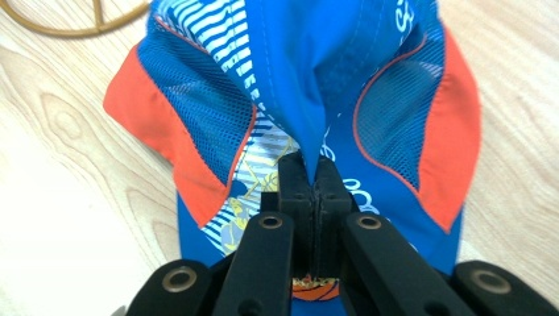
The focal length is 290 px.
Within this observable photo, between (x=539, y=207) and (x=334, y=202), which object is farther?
(x=539, y=207)

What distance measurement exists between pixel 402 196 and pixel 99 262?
0.186 m

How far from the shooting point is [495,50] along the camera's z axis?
0.193 metres

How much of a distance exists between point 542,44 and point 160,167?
0.881ft

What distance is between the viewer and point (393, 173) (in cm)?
15.6

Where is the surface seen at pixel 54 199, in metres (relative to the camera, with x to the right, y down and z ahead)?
(-0.148, 0.028, 0.188)

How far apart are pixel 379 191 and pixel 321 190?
0.075 metres

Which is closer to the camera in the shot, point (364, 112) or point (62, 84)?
point (364, 112)

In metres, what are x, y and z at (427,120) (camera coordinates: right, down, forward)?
(0.087, -0.022, 0.166)

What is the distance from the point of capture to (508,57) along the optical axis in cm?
19.1

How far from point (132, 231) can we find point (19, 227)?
0.251 feet

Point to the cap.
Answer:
(297, 79)

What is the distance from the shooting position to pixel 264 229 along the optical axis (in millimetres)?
68

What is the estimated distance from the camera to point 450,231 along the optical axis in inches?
6.53

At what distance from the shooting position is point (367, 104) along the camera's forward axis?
0.507 feet

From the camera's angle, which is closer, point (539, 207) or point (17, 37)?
point (539, 207)

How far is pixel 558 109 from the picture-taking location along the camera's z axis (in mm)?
182

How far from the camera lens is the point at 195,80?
14.0cm
